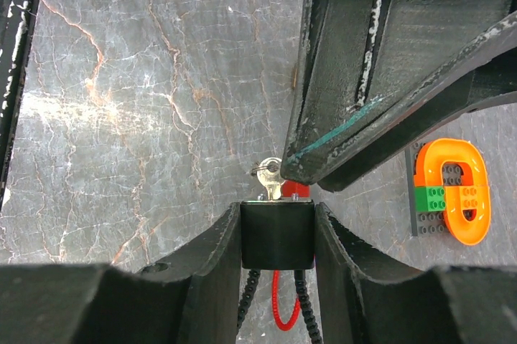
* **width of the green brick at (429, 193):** 3.6 centimeters
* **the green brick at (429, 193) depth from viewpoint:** 38.6 centimeters
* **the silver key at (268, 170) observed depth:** 14.3 centimeters
